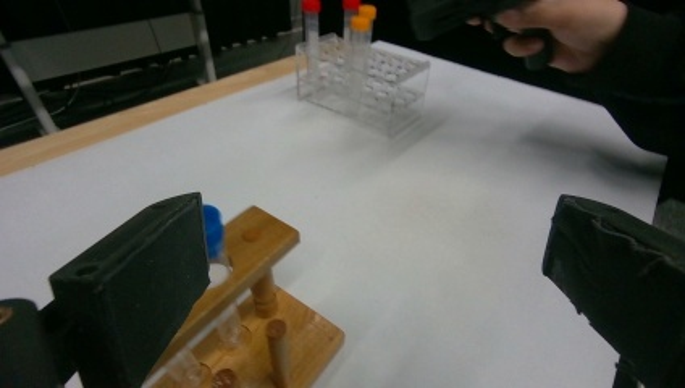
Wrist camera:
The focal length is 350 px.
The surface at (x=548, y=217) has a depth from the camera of 0.330 meters.
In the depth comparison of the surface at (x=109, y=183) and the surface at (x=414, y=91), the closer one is the surface at (x=109, y=183).
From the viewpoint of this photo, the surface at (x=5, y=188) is 0.331 meters away.
